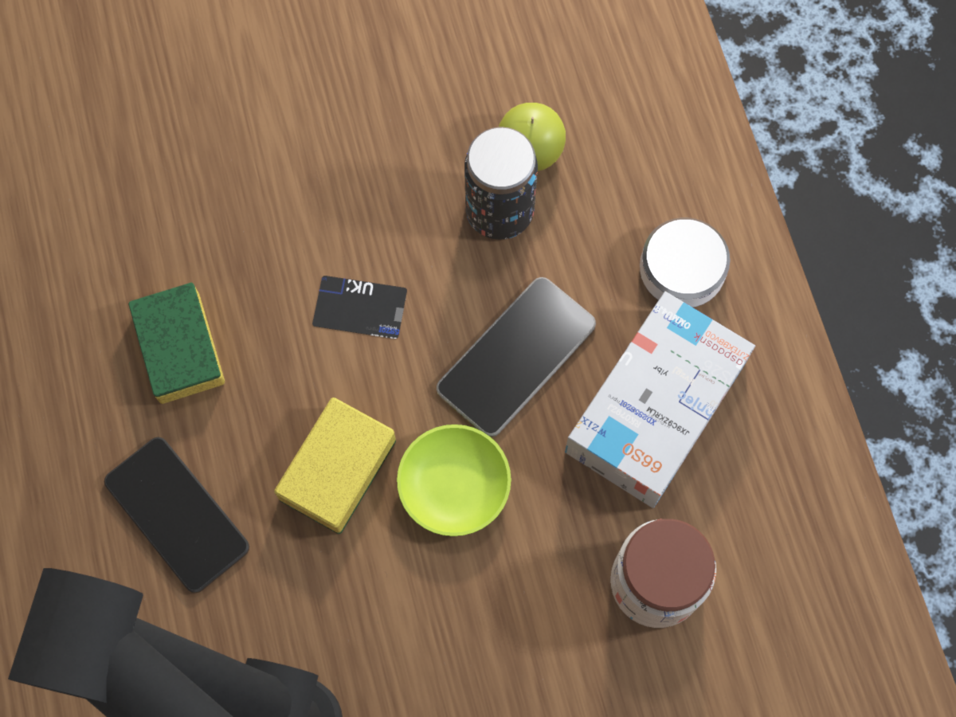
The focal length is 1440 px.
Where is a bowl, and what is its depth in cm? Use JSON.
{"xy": [454, 479], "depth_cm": 136.6}
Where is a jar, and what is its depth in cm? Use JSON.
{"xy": [663, 573], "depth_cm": 124.1}
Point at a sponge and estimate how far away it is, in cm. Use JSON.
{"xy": [335, 465], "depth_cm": 133.8}
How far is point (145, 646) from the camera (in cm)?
81.4
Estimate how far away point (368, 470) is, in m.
1.34
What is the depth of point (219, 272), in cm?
143.5
